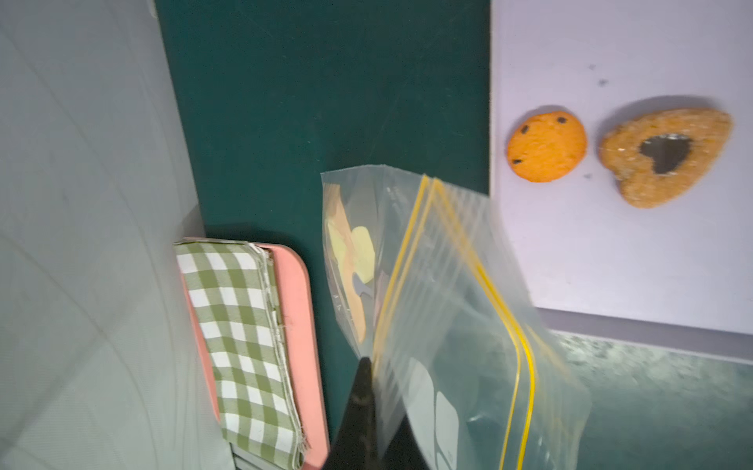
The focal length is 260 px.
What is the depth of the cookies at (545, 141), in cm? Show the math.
Physical span ≈ 4.0 cm
Edge pixels: (539, 115), (554, 180)
Span in pixels = √((554 − 539)² + (180 − 115)²) = 67 px
Depth = focal length × physical span ÷ span in pixels = 260 × 4.0 ÷ 67 = 15.5 cm
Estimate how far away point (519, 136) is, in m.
0.170
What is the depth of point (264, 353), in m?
0.330
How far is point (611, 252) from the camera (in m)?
0.168
